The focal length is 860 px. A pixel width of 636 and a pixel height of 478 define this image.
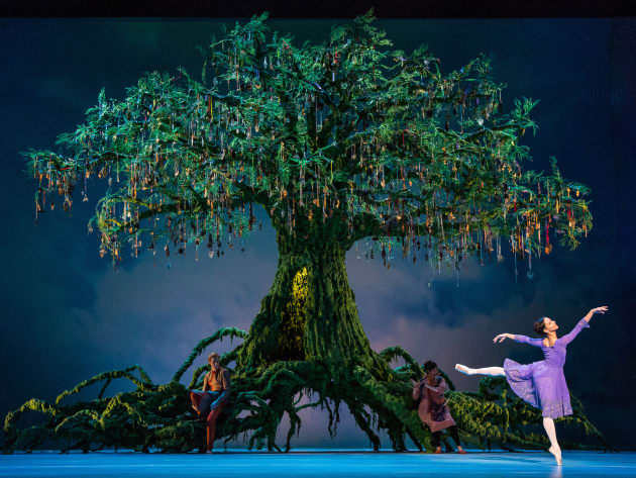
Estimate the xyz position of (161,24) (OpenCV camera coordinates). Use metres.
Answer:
(-2.27, -3.09, 12.45)

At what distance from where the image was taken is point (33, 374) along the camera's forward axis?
39.7ft

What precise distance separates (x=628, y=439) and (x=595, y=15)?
6030mm

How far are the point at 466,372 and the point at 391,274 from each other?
4.20 metres

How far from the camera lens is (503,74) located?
12.6m

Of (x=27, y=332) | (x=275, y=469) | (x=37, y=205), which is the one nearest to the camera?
(x=275, y=469)

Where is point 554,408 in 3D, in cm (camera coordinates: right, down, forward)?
(221, 159, 806)

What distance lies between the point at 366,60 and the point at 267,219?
2988 mm

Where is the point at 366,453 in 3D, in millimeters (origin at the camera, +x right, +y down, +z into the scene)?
(548, 2397, 9664)

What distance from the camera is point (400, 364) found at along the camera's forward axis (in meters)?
13.6

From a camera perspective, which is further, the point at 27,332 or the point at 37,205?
the point at 27,332

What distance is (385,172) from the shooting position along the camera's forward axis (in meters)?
9.72

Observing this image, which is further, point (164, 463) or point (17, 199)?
point (17, 199)

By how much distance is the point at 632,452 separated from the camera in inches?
435

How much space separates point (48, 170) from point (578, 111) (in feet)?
24.7

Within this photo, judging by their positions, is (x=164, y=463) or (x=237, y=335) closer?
(x=164, y=463)

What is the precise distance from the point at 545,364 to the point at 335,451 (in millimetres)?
3432

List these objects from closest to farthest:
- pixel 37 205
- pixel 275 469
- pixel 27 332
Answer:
pixel 275 469
pixel 37 205
pixel 27 332

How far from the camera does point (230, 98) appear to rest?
874 centimetres

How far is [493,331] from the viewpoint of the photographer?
1241 cm

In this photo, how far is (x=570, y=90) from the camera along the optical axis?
496 inches

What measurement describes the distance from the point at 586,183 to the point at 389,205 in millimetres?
4378

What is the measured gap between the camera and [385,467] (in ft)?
22.5
